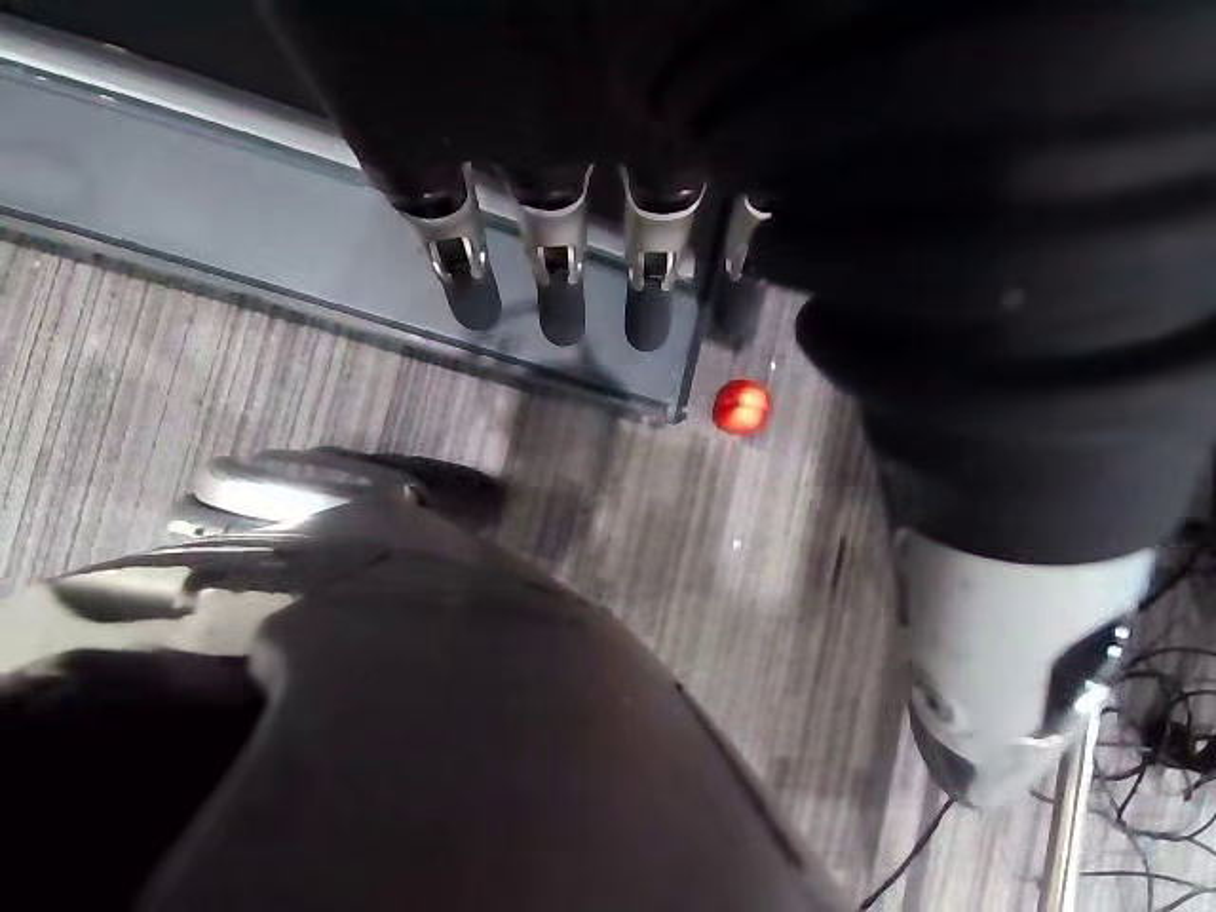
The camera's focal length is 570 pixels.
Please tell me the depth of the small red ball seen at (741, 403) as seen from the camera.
It's roughly 54.2 cm from the lens.
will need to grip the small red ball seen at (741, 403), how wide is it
Around 5.3 cm across.
